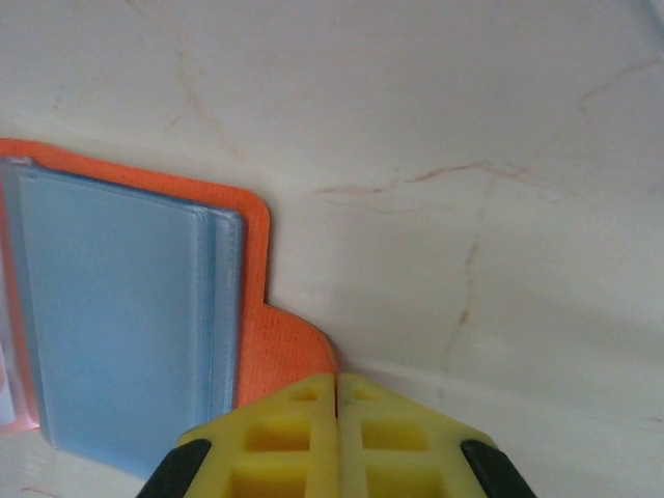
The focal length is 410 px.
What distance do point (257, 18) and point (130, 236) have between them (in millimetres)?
61

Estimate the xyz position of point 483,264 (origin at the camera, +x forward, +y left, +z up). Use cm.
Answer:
(9.0, -3.4, -0.3)

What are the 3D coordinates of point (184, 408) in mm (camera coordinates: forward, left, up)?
(119, 43, -47)

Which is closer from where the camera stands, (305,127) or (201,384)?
(305,127)

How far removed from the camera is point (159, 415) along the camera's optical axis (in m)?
0.12

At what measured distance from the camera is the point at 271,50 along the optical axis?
0.286ft

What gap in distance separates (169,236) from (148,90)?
0.116ft

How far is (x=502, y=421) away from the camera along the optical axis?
0.10 m

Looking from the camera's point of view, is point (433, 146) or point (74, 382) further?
point (74, 382)

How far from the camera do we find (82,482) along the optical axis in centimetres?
16.0

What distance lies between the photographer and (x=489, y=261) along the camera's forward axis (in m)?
0.09

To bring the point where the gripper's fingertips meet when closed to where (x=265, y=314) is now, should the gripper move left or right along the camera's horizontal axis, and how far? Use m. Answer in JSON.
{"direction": "left", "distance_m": 0.018}

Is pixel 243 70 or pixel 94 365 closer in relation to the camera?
pixel 243 70

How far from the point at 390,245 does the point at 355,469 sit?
5.0 centimetres

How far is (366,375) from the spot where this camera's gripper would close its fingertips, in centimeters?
1.6

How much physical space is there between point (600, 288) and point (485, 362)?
0.03 metres

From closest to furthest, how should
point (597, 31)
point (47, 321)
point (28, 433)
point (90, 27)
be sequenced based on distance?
point (597, 31) → point (90, 27) → point (47, 321) → point (28, 433)

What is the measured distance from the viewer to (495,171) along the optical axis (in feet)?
0.27

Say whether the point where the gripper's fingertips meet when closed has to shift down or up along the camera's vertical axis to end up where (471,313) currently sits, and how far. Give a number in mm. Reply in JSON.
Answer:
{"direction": "up", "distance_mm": 19}

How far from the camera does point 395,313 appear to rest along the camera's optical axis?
10.0 cm

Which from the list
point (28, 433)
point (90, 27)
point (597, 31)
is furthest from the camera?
point (28, 433)

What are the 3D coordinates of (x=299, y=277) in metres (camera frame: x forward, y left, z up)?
(0.104, 0.008, -0.007)

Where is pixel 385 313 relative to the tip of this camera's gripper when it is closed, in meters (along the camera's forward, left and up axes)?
(0.007, -0.012, 0.018)

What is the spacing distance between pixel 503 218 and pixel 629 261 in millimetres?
26

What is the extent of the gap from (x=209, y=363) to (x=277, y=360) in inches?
0.78

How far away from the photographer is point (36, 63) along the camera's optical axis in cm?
10.3

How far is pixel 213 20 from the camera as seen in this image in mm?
88
